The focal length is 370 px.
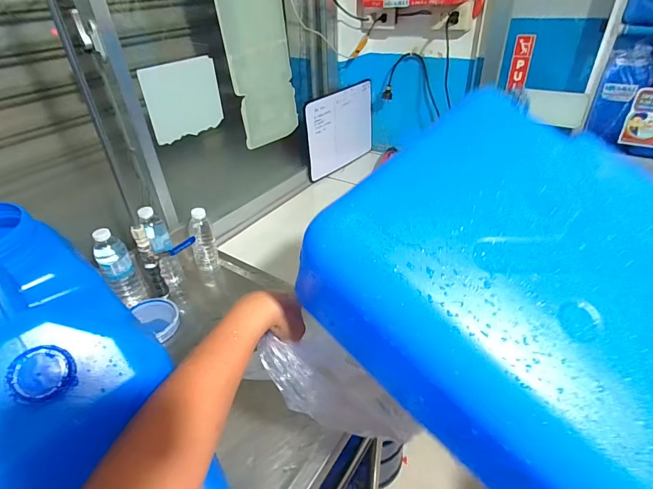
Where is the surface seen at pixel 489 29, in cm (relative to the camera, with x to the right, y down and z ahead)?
(49.3, -64.9, 112.3)

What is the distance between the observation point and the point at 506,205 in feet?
1.006

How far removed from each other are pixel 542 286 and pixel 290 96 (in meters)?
1.075

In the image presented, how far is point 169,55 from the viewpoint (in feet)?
3.738

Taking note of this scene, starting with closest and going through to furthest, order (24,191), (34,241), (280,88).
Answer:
(34,241), (24,191), (280,88)

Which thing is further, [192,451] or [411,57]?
[411,57]

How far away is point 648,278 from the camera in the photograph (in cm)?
29.3

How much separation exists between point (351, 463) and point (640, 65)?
2076 mm

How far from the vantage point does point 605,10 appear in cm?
174.9

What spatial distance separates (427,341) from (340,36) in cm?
126.9

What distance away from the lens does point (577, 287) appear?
27.6 centimetres

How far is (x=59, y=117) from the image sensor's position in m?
0.932

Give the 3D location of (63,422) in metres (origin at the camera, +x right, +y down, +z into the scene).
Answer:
(-0.201, 0.137, 0.286)

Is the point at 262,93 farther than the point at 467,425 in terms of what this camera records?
Yes

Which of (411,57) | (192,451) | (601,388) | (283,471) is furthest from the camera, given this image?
(411,57)

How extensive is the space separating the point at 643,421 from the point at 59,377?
399 mm

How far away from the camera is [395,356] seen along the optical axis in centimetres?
28.6

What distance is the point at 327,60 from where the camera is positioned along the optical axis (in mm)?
1271

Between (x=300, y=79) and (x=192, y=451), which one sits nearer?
(x=192, y=451)

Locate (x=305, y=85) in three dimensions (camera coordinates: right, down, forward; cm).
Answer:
(-8.0, -61.6, 144.0)

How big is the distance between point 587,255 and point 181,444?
0.349 metres

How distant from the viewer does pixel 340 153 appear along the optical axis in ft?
4.755

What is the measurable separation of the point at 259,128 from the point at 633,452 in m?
1.078
